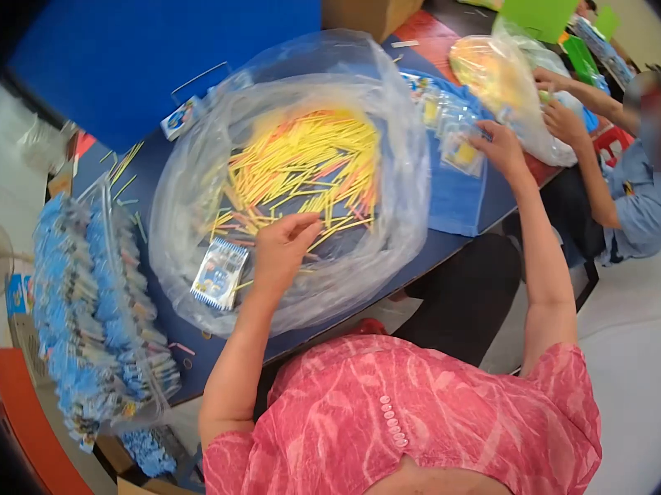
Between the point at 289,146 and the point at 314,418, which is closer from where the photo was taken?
the point at 314,418

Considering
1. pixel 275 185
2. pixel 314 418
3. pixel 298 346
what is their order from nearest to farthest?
pixel 314 418
pixel 298 346
pixel 275 185

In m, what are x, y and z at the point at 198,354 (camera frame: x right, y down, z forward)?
(-0.244, 0.191, 0.389)

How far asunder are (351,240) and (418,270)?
0.127 m

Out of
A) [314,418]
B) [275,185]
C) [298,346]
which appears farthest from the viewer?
[275,185]

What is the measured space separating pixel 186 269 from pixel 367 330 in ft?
2.196

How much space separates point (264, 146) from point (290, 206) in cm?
12.9

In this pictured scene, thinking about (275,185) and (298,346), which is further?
(275,185)

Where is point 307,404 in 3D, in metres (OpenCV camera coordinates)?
(-0.030, 0.184, 0.258)

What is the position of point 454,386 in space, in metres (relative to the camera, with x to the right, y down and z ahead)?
(0.135, 0.155, 0.227)

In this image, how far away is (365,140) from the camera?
43.9 centimetres

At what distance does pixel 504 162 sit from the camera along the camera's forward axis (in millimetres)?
308

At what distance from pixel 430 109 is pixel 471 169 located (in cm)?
15.1

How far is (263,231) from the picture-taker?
0.322 metres

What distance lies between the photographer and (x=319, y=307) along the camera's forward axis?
36.4cm

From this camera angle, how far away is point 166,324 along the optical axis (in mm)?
399

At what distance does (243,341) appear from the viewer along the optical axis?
0.292 m

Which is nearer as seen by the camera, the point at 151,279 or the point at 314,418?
the point at 314,418

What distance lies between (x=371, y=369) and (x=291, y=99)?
0.457 m

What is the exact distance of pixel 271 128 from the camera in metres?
0.443

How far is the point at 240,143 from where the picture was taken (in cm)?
44.6

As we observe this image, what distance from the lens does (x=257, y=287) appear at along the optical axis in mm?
308

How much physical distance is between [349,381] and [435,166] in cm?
38.9
